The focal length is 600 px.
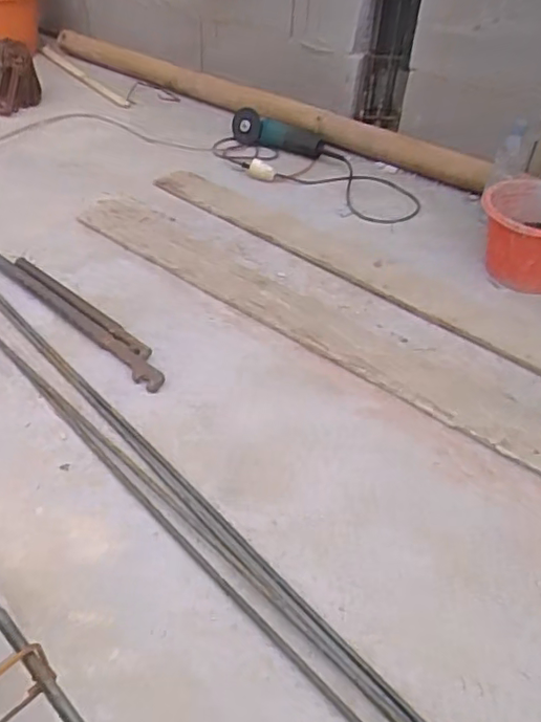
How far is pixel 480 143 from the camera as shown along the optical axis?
5.210 feet

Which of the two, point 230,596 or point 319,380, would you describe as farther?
point 319,380

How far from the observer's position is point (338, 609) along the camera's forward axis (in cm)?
72.7

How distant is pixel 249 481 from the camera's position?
866 mm

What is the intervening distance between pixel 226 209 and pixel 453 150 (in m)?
0.624

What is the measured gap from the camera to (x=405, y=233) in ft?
4.822

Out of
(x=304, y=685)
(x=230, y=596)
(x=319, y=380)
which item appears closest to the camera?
(x=304, y=685)

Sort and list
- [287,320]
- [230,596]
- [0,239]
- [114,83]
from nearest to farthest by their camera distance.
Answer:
[230,596]
[287,320]
[0,239]
[114,83]

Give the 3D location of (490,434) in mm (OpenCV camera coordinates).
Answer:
(344, 116, 941)

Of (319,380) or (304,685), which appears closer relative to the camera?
(304,685)

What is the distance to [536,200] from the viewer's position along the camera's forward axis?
4.416 feet

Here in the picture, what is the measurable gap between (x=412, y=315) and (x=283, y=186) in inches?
27.36

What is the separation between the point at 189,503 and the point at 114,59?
204.1 centimetres

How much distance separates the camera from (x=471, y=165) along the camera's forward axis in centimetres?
156.5

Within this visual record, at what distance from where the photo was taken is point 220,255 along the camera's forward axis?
1460 millimetres

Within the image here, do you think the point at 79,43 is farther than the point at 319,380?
Yes

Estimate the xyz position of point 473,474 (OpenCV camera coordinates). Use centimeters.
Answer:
(30.0, 16.9, 88.7)

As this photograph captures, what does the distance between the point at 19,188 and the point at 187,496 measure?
50.77 inches

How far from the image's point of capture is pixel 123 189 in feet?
5.468

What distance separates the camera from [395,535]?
0.797 meters

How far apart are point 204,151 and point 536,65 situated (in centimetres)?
94.1

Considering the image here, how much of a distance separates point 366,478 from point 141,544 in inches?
13.08

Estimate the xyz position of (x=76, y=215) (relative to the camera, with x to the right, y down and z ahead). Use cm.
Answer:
(-52.9, -39.5, 161.8)
